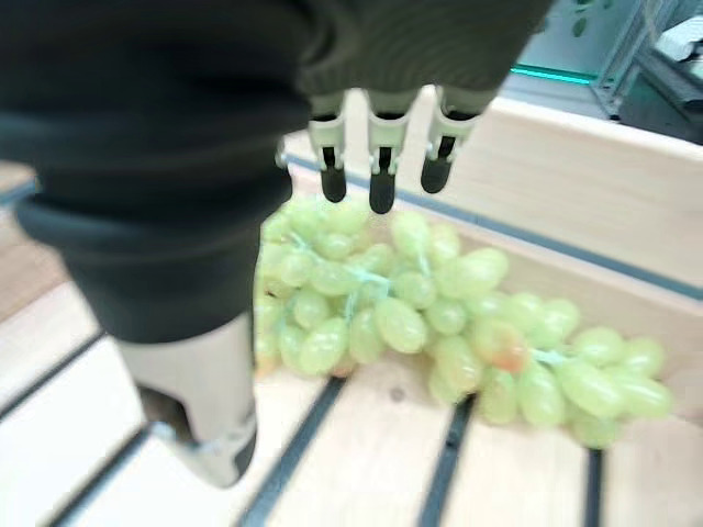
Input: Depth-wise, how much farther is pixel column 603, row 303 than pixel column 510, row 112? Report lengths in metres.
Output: 0.038
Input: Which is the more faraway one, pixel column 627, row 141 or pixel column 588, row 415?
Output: pixel column 588, row 415
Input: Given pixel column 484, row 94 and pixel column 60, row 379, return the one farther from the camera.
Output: pixel column 60, row 379
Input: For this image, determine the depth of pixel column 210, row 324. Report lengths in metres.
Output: 0.063
